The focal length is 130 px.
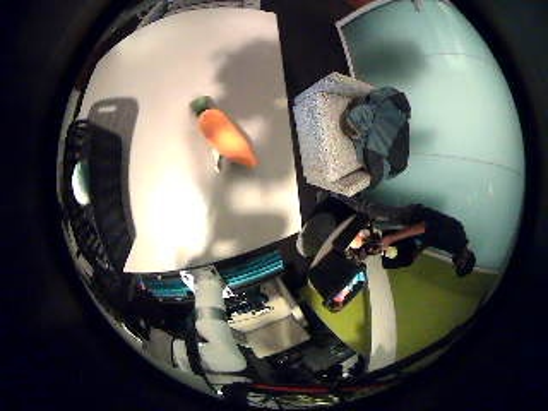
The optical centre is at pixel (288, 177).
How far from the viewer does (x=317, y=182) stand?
1.061 meters

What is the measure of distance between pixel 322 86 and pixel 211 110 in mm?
774

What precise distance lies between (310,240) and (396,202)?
52.72 inches

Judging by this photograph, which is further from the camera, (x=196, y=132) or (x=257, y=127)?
(x=257, y=127)

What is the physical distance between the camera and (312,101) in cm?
83.1

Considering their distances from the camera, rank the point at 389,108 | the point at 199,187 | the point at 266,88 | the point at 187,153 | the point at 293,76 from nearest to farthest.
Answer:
the point at 187,153
the point at 199,187
the point at 266,88
the point at 389,108
the point at 293,76

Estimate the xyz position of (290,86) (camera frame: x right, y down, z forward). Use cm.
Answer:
(-0.1, -90.2, 115.2)

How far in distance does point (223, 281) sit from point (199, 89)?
1.891 feet

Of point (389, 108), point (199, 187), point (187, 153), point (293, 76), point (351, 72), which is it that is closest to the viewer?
point (187, 153)

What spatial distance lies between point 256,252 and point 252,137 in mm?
364

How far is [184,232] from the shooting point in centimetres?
24.1

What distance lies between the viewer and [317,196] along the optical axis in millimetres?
1457

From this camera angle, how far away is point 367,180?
0.868m

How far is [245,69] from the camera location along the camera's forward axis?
0.261 m

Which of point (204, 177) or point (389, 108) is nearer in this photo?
point (204, 177)

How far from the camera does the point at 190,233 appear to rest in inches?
9.85

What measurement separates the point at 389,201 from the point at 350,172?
1234 mm

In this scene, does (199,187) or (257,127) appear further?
(257,127)

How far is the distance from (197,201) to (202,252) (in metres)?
0.148

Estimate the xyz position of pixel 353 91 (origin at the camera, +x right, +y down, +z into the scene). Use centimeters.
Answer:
(48.0, -63.0, 80.2)

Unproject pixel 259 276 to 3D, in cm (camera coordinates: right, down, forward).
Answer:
(-11.8, 39.0, 40.2)

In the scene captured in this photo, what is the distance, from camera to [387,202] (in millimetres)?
1620

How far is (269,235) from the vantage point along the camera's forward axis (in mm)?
357
